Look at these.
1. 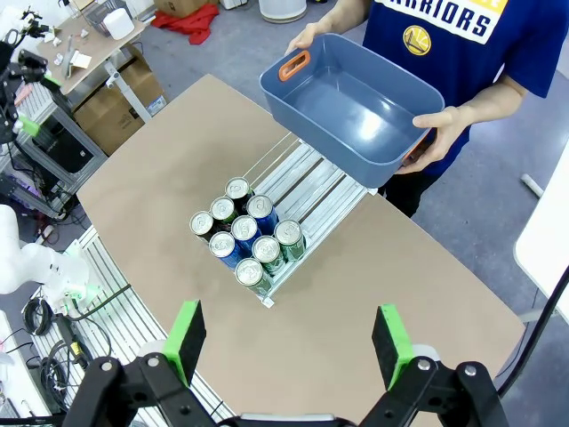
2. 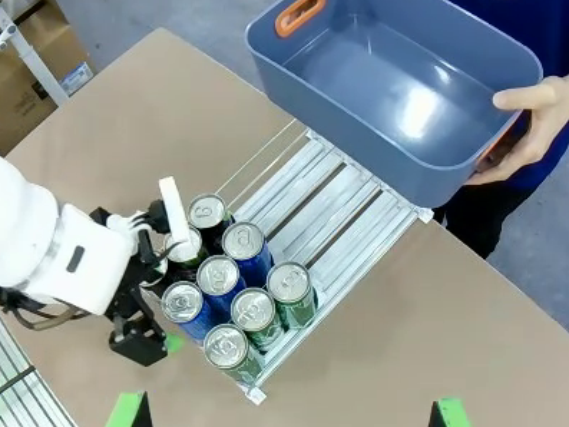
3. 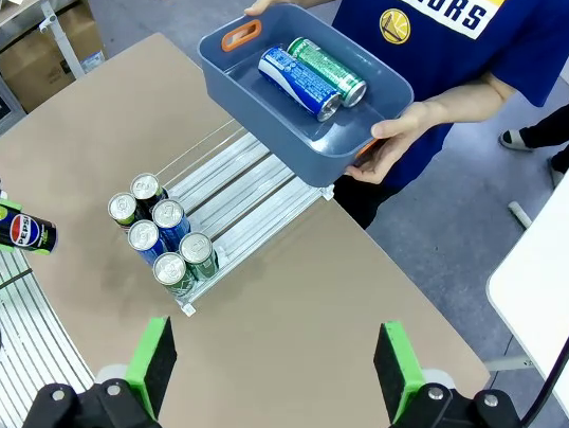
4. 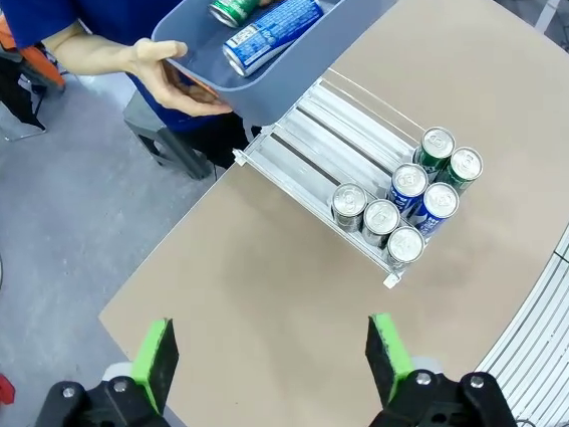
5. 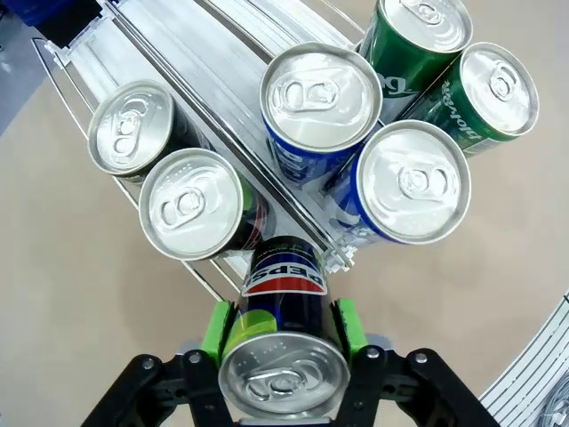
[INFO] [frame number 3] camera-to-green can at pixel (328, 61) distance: 54.6 cm
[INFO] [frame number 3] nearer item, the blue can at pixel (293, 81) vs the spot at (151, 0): the blue can at pixel (293, 81)
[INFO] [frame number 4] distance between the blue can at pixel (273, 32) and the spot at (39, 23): 38.5 cm
